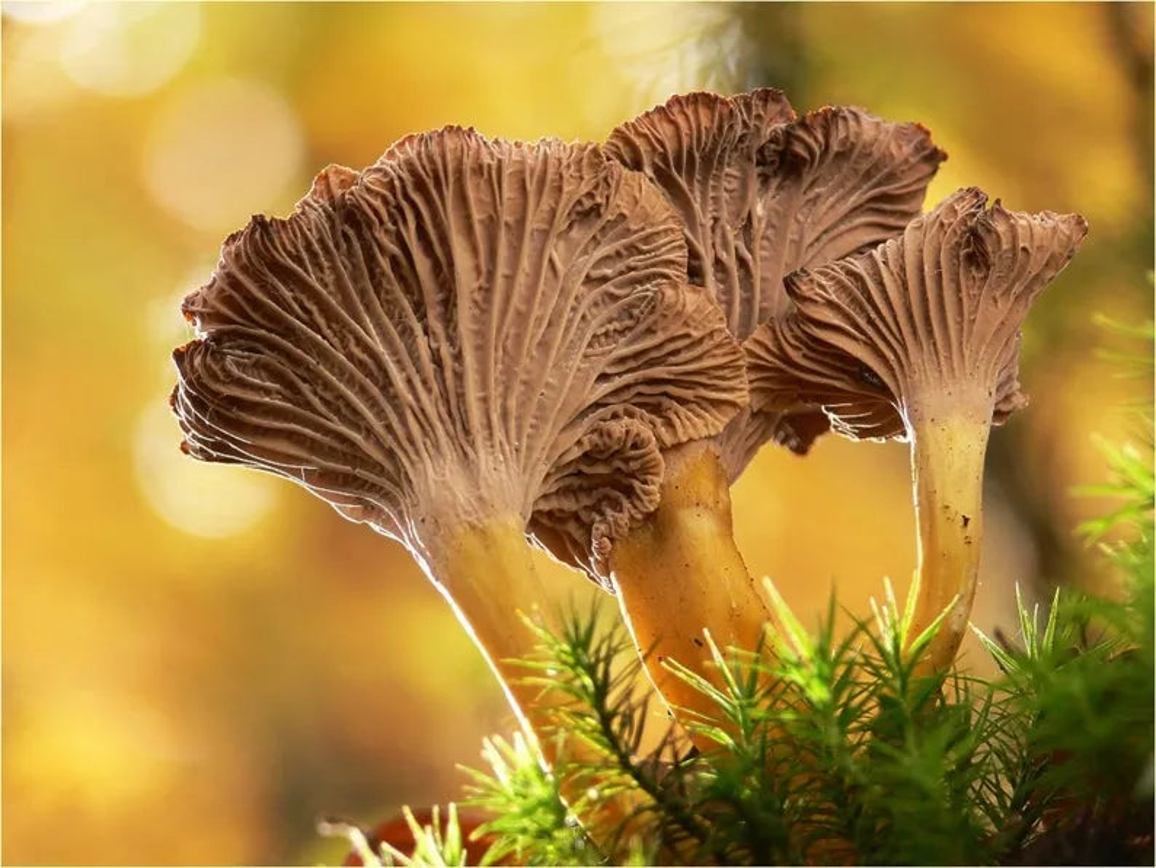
how long the mushroom stem at (514, 638) is?
Approximately 3.0 cm.
how long the mushroom cluster is?
Approximately 7.7 cm.
need width of the tall mushroom at (465, 358)
Approximately 5.1 cm.
Please report the distance between the lens and the mushroom stem at (514, 638).
Approximately 14.4 cm.
